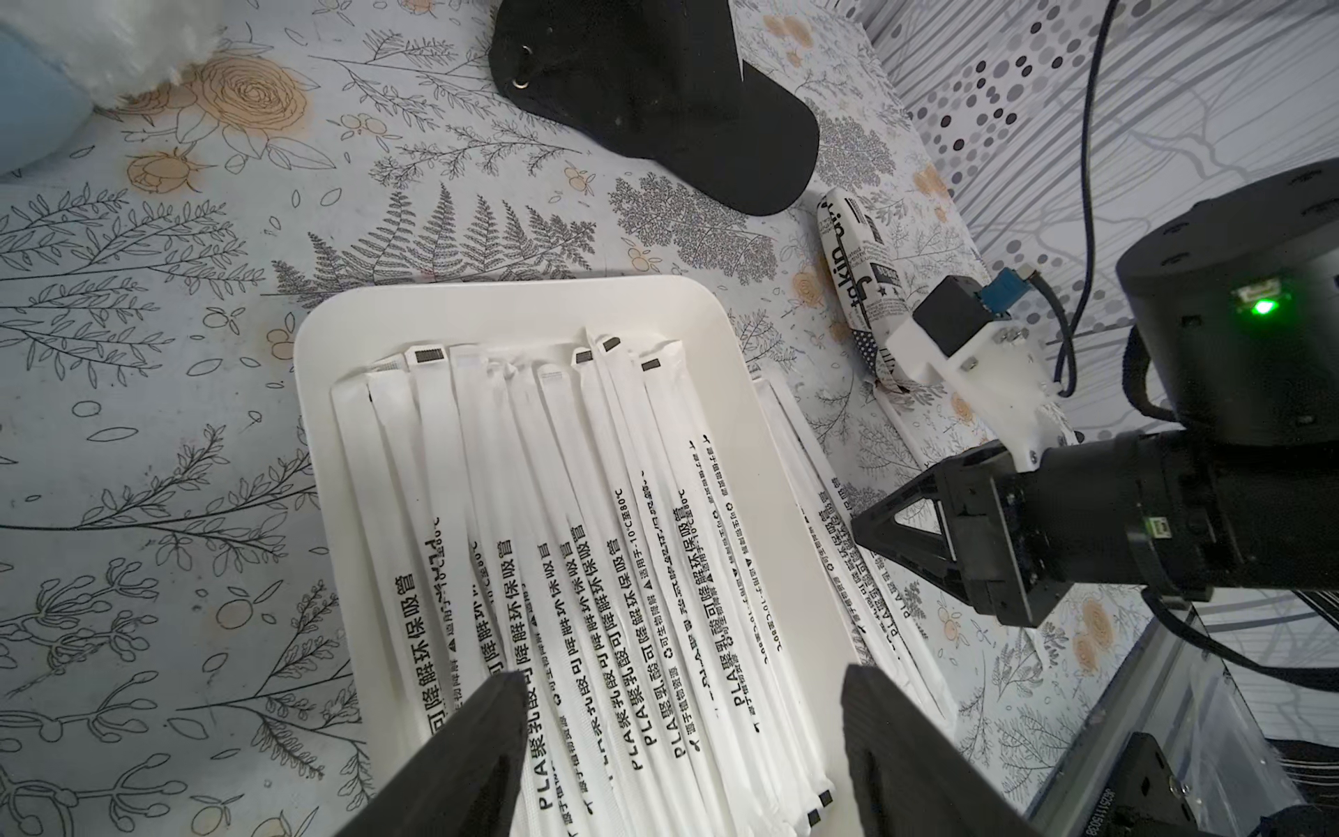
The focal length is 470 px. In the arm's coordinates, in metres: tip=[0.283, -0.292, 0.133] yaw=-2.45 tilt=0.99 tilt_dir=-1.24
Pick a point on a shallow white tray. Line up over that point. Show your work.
Shallow white tray: at (365, 323)
Where the gripper would land: (544, 672)
Offset right in the picture: about -0.085 m
Offset up in the picture: about 0.113 m
Picture right, in the arm's axes = (cos(yaw), sin(yaw)) = (cos(-2.45), sin(-2.45)) = (-0.770, -0.638)
Picture up, in the arm's axes = (-sin(yaw), cos(yaw)) = (0.638, -0.770)
Move = offset right * picture right + offset up * picture up = -0.085 * (-0.770, -0.638) + 0.113 * (0.638, -0.770) = (0.138, -0.033) m
Target = tip + move = (0.283, -0.292) + (0.138, -0.033) = (0.421, -0.325) m
Length of the move = sqrt(0.138^2 + (-0.033)^2) = 0.142 m
Lined up before moving (within 0.02 m)? 0.142 >= 0.02, so no
